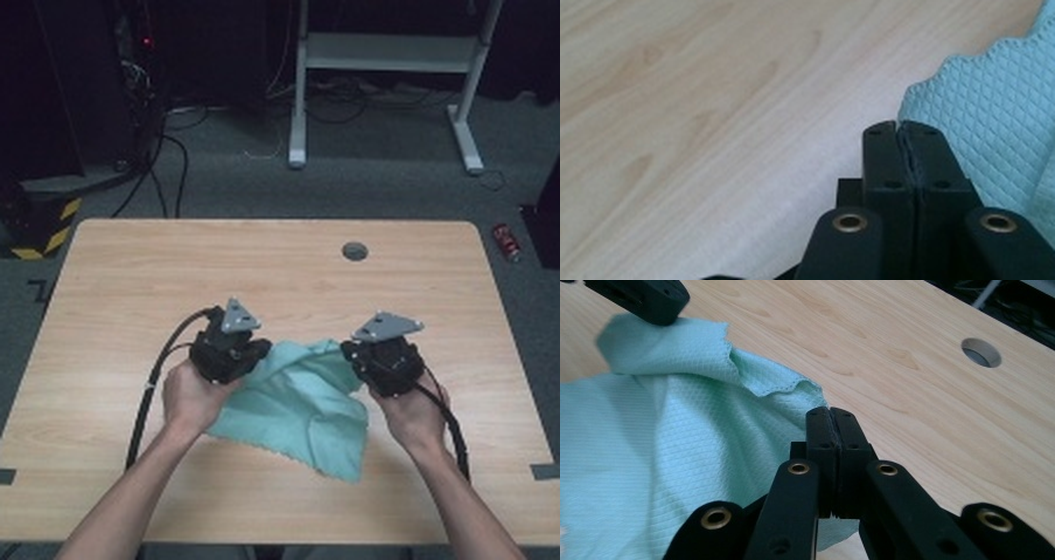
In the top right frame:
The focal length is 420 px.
how far away is the point at (x=705, y=154) from the camera in this shot
A rough figure will do. Spell it out. twenty-two centimetres
Judging from the image, how far is the point at (x=841, y=168) from the point at (x=601, y=213)? A rough figure will do. Spell it out. eleven centimetres
depth of the point at (x=758, y=158)
A rough figure will do. Spell it out. twenty-one centimetres
depth from camera for the point at (x=629, y=252)
A rough figure will do. Spell it out. twenty centimetres
Guess how far the point at (x=841, y=168) is from the lens. A rough figure will do. Spell it out. twenty centimetres
What's the z-distance of the point at (x=643, y=162) from the camera? A rough figure will do. Spell it out. twenty-two centimetres
